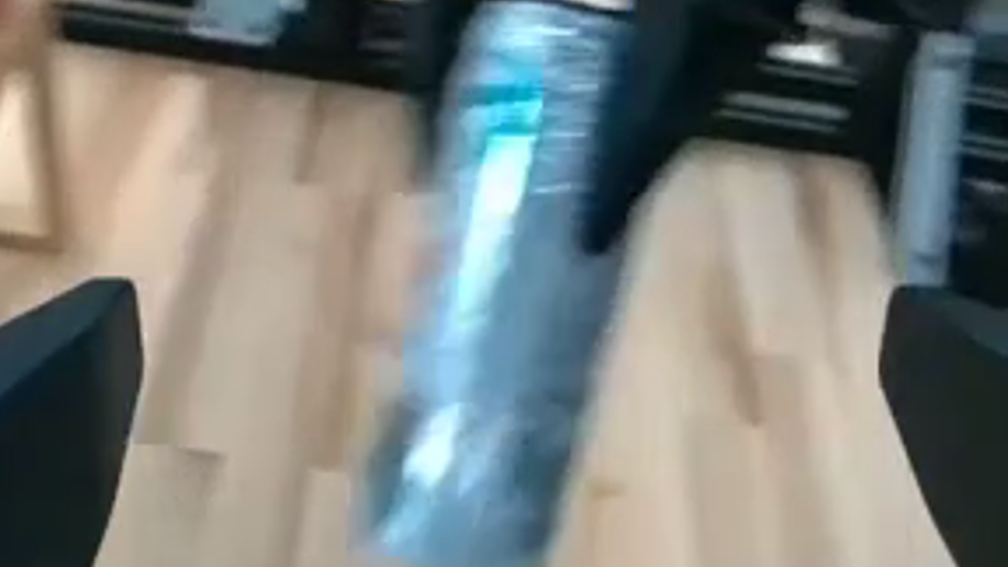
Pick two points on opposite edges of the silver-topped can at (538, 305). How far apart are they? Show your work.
True size ≈ 5.0 cm
Opposite edges: (428, 282), (609, 320)
Apparent size = √((609 − 428)² + (320 − 282)²) = 185 px
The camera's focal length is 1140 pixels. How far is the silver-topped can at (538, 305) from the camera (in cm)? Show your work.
Distance = focal length × true size / apparent size = 1140 × 5.0 / 185 = 30.8 cm
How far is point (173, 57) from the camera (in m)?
0.74
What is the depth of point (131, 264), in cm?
60.6
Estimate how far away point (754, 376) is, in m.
0.60
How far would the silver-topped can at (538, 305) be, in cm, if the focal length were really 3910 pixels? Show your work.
Distance = focal length × true size / apparent size = 3910 × 5.0 / 185 = 105.7 cm
